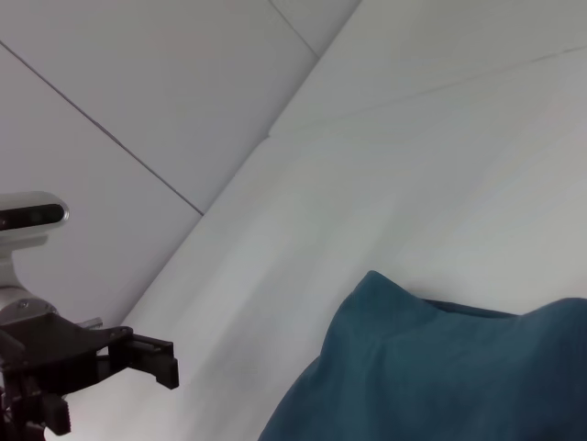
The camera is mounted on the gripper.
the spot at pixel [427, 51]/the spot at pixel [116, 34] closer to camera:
The spot at pixel [427, 51].
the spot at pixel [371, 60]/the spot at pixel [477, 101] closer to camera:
The spot at pixel [477, 101].
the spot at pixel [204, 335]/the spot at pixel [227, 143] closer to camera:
The spot at pixel [204, 335].
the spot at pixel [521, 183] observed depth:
43 cm.
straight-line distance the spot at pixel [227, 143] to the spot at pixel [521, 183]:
66 cm.
